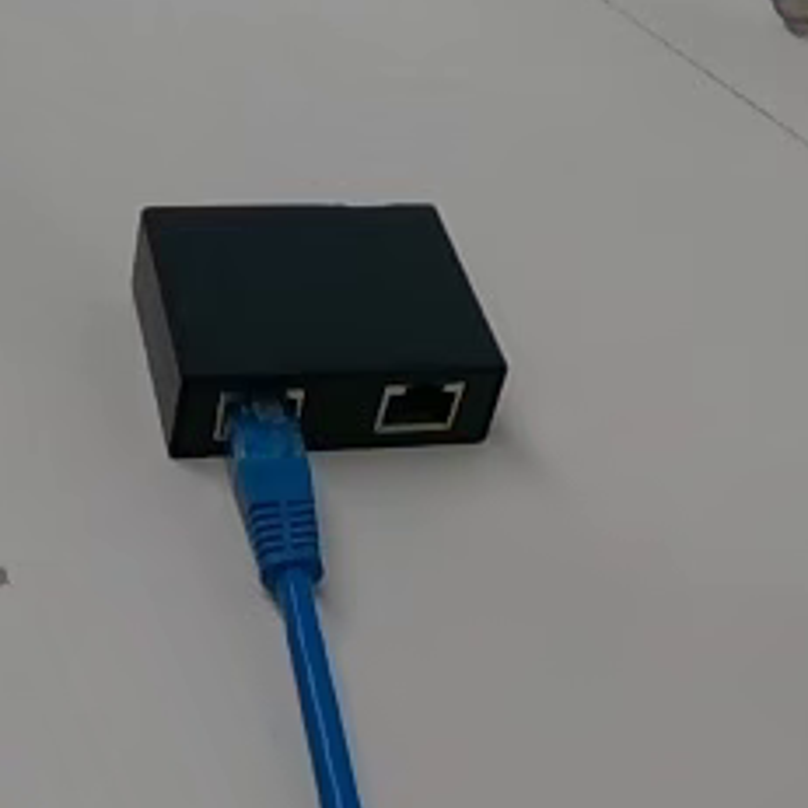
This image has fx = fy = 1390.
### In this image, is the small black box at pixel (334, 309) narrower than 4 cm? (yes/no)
No.

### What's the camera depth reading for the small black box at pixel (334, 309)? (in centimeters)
22.9 cm.

